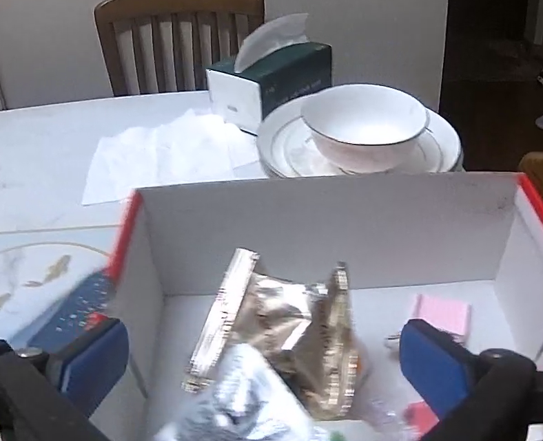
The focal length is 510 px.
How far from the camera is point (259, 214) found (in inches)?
14.30

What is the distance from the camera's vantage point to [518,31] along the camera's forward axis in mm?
2803

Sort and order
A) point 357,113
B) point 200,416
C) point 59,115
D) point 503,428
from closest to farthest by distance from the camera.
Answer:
point 503,428 < point 200,416 < point 357,113 < point 59,115

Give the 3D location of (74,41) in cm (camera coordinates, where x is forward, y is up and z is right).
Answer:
(128.3, 49.1, -54.3)

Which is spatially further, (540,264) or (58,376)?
(540,264)

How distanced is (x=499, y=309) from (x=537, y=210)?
0.336 ft

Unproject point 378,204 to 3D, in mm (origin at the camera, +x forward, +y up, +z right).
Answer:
(358, 11, 75)

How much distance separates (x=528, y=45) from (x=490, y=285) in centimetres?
294.6

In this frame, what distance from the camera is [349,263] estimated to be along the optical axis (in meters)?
0.390

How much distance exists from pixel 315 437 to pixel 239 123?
0.434 meters

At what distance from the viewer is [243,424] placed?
0.268 metres

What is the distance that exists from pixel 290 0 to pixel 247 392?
1.179 meters

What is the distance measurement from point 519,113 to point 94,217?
7.137 feet

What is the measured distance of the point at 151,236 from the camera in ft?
1.225

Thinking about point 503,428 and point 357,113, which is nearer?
point 503,428

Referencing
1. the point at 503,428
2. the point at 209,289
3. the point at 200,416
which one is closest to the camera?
the point at 503,428

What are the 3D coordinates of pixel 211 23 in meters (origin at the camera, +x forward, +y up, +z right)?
(1.247, 0.507, -0.154)

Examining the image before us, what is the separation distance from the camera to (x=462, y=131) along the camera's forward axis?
2.057 m

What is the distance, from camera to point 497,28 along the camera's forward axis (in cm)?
279.2

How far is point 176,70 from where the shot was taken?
133.6 centimetres

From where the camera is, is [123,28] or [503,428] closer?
[503,428]

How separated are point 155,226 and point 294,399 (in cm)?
16.5

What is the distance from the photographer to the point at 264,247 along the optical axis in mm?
380
